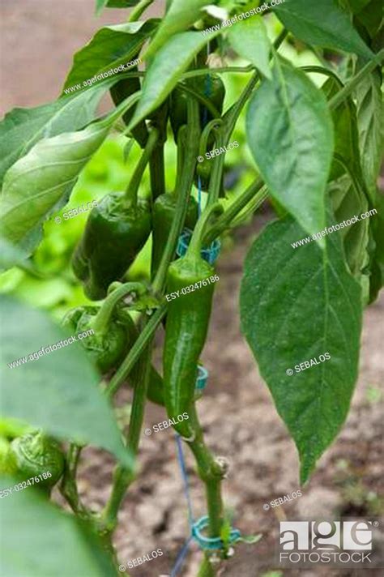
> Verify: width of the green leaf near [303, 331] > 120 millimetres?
no
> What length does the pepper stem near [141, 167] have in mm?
About 38 millimetres.
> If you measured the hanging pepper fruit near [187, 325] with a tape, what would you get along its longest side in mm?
112 millimetres.
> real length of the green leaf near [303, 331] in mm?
122 millimetres end to end.
